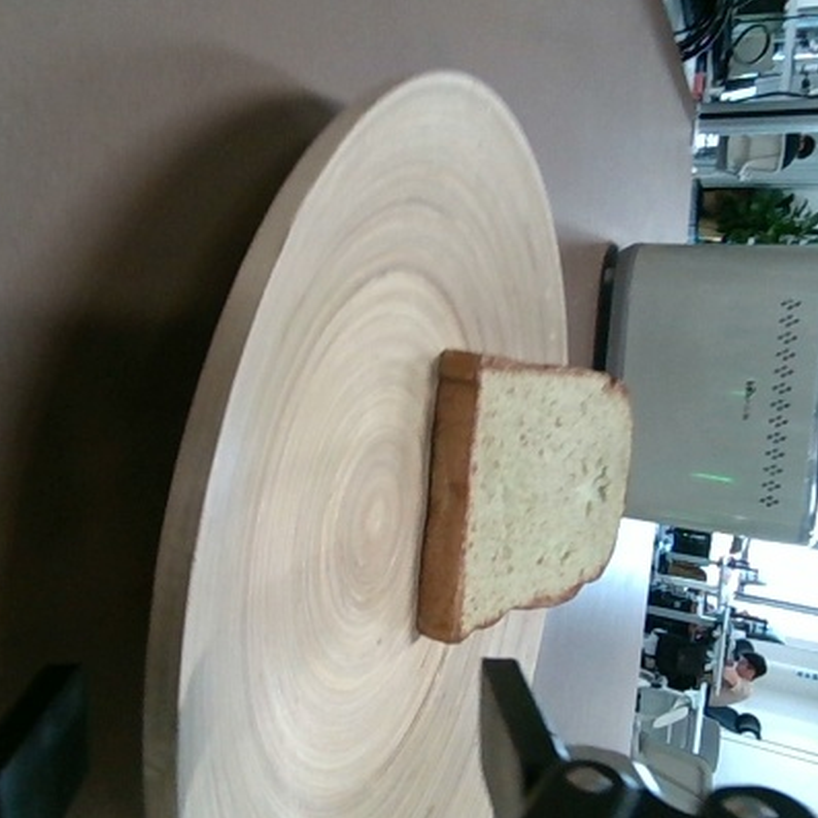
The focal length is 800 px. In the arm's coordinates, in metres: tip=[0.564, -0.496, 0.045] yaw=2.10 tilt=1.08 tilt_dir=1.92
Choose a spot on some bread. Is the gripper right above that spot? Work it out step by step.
Bread: at (528, 437)
Spot straight below the gripper: (204, 661)
Offset right in the image ≈ 0.201 m
Offset up in the image ≈ -0.004 m
Image right, in the arm's axes = (cos(yaw), sin(yaw)) = (cos(2.10), sin(2.10)) = (-0.505, 0.863)
Image up, in the arm's axes = (-sin(yaw), cos(yaw)) = (-0.863, -0.505)
Move = offset right × image right + offset up × image up = 0.201 × (-0.505, 0.863) + (-0.004) × (-0.863, -0.505) = (-0.098, 0.175) m
Goal = tip + move = (0.564, -0.496) + (-0.098, 0.175) = (0.466, -0.321) m
Distance to move = √((-0.098)² + 0.175²) = 0.201 m
Lined up (within 0.02 m)? 0.201 ≥ 0.02, so no
